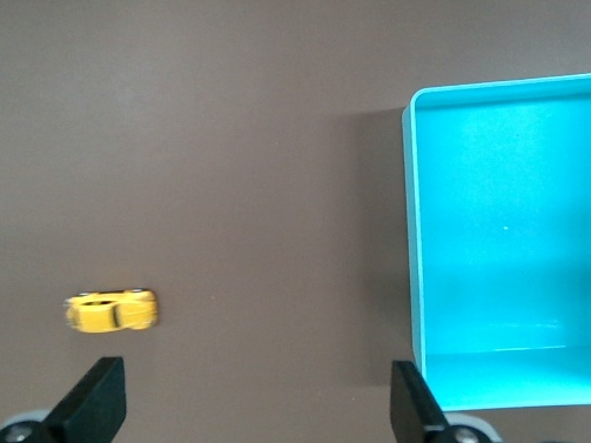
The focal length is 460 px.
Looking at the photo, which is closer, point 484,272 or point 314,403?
point 484,272

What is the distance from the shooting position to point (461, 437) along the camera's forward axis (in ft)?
0.34

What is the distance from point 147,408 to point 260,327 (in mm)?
189

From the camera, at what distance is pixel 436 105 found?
498 mm

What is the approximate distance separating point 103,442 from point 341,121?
0.43m

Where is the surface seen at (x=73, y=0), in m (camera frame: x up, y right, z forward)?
(0.255, -0.257, 0.510)

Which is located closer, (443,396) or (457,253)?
(443,396)

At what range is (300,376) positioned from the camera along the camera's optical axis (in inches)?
22.56

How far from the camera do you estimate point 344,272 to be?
547 millimetres

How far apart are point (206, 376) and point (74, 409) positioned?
0.49 metres

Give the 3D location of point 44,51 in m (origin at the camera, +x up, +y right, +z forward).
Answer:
(0.201, -0.296, 0.522)

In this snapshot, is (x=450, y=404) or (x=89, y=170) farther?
(x=89, y=170)

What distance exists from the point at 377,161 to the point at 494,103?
143 mm

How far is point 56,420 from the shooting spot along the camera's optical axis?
115mm

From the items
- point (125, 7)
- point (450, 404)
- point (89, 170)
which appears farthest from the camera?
point (89, 170)

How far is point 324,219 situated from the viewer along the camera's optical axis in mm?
537

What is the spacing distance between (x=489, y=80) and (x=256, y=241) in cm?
32.2

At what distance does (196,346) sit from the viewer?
0.57 metres

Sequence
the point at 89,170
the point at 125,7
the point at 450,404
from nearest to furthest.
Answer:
the point at 450,404
the point at 125,7
the point at 89,170

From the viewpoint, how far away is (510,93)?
456 mm

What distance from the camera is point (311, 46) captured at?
50.4cm

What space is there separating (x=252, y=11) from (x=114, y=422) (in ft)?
1.53

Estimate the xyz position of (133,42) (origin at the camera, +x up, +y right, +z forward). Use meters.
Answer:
(0.207, -0.187, 0.514)
